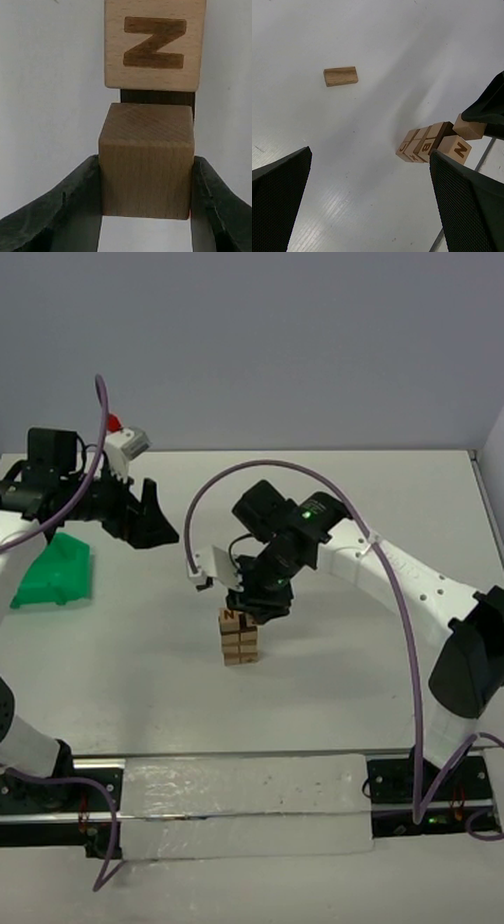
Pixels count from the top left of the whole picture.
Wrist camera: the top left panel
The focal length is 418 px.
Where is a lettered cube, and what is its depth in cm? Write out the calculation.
Position in the image: (154, 36)
Opposite edges: (105, 34), (201, 38)
Apparent size = √((201 − 105)² + (38 − 34)²) = 96 px
Real size ≈ 2.9 cm
Depth = focal length × real size / apparent size = 418 × 2.9 / 96 = 12.6 cm
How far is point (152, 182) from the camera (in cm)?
13.2
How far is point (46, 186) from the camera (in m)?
0.333
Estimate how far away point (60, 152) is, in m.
0.321
